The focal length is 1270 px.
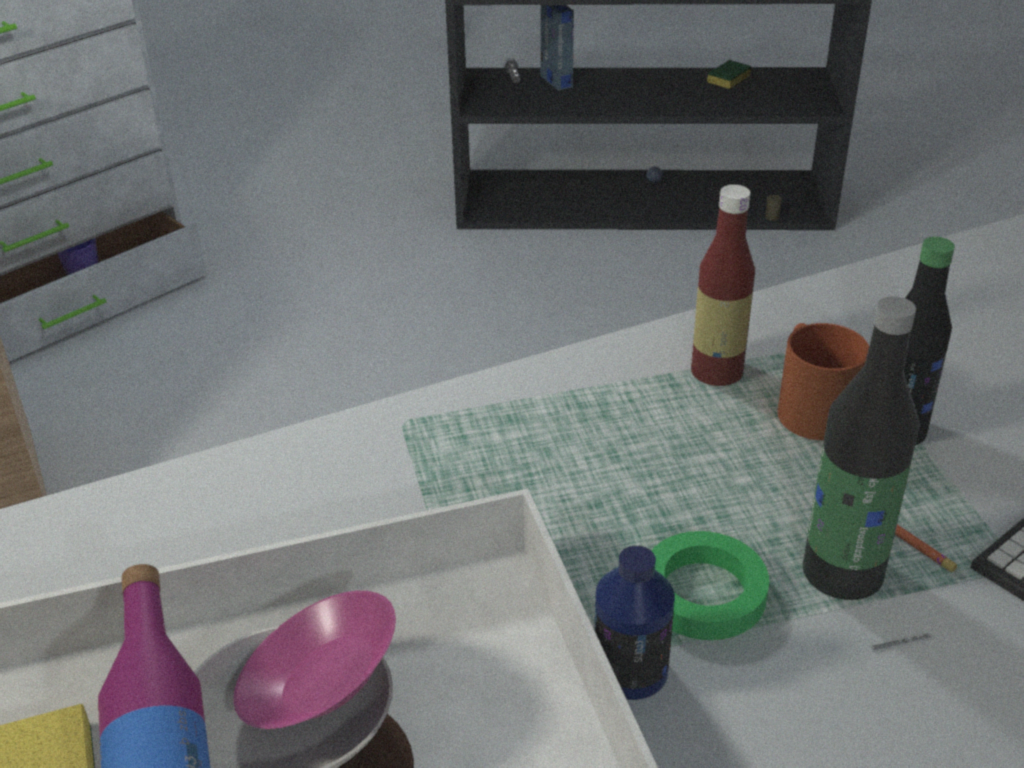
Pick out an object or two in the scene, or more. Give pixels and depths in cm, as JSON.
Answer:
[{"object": "mug", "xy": [815, 383], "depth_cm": 131.2}]

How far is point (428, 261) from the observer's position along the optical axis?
2.879 metres

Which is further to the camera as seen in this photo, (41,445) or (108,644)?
(41,445)

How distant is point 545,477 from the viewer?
1.314 meters

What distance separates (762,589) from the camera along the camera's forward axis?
1153mm

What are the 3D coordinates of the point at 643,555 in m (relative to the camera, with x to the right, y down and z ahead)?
(0.107, 0.139, 1.031)

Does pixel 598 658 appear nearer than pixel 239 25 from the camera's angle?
Yes

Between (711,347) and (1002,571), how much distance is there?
38.9cm

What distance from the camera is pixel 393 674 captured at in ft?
3.638

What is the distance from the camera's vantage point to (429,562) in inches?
47.25

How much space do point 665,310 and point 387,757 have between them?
179.3 centimetres

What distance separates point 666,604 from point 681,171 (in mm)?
2258

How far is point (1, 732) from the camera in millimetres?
1031

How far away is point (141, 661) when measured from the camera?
94.7 cm

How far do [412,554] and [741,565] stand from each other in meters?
0.307

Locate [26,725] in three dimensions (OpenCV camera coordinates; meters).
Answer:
(-0.396, 0.279, 1.036)

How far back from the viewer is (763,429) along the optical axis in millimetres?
1370

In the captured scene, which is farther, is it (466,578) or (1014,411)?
(1014,411)
